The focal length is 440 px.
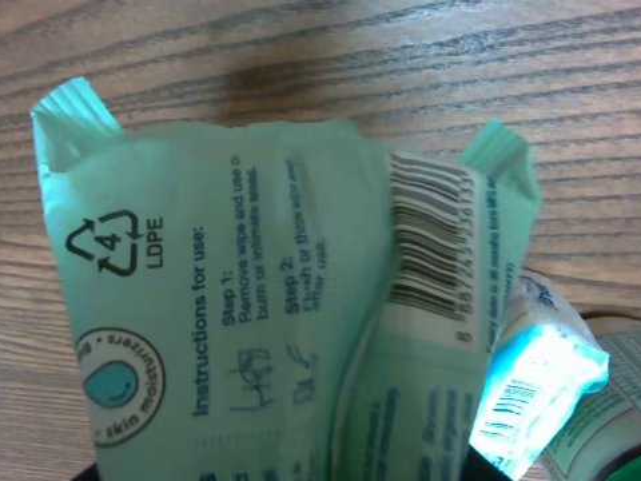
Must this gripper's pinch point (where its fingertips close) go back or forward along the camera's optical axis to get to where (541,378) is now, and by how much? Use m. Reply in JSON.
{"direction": "forward", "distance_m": 0.038}

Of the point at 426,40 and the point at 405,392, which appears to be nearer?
the point at 405,392

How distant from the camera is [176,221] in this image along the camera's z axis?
0.06 m

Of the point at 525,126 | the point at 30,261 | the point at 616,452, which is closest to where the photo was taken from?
the point at 616,452

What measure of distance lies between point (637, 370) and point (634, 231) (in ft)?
0.17

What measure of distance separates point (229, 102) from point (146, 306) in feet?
0.37

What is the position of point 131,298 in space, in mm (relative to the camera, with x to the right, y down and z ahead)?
(-26, 8, 59)

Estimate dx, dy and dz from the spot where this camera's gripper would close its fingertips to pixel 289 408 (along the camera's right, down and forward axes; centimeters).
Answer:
(0.2, -1.1, -3.6)

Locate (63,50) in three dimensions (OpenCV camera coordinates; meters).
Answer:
(-0.092, -0.068, 0.149)

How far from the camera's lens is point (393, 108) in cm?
15.2

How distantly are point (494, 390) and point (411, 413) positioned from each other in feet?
0.28

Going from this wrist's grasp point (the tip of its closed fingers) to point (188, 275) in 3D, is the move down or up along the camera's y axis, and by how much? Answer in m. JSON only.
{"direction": "up", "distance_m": 0.029}

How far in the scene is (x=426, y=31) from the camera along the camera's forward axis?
0.14 metres

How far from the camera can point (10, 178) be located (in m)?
0.17

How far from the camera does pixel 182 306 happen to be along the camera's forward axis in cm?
5.9

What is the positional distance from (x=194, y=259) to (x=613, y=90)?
0.15 metres

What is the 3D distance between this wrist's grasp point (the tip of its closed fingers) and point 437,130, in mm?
105

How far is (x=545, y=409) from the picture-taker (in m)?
0.14

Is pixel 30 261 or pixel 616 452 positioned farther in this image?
pixel 30 261

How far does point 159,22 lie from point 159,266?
0.12 meters

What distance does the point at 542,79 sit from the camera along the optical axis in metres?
0.15

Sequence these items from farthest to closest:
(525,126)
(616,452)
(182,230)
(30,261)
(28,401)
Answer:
(28,401) → (30,261) → (525,126) → (616,452) → (182,230)

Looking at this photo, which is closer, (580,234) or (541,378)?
(541,378)

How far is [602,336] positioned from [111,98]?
0.20 metres

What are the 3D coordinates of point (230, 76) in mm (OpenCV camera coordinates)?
(-32, -57, 150)

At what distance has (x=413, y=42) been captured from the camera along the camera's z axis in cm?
14.4

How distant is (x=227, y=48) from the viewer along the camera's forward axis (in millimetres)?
147
